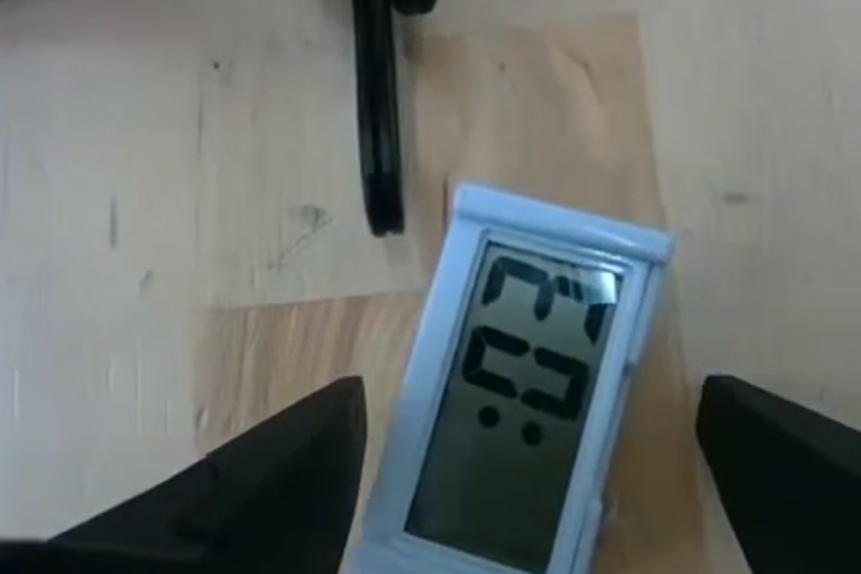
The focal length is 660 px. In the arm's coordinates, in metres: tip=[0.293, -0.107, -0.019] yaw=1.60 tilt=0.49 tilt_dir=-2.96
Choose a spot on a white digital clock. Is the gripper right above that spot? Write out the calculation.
White digital clock: pixel (524, 412)
Going straight down, the gripper lands at: (541, 400)
Offset right in the picture ≈ -0.003 m
Offset up in the picture ≈ -0.001 m
Picture right, in the arm's axes = (cos(yaw), sin(yaw)) = (cos(1.60), sin(1.60)) = (-0.029, 1.000)
Picture up, in the arm's axes = (-sin(yaw), cos(yaw)) = (-1.000, -0.029)
Move = offset right · picture right + offset up · picture up = -0.003 · (-0.029, 1.000) + (-0.001) · (-1.000, -0.029) = (0.001, -0.003) m
New position = tip + move = (0.293, -0.107) + (0.001, -0.003) = (0.294, -0.110) m
Distance to move = √(0.001² + (-0.003)²) = 0.003 m
Lined up (within 0.02 m)? 0.003 < 0.02, so yes
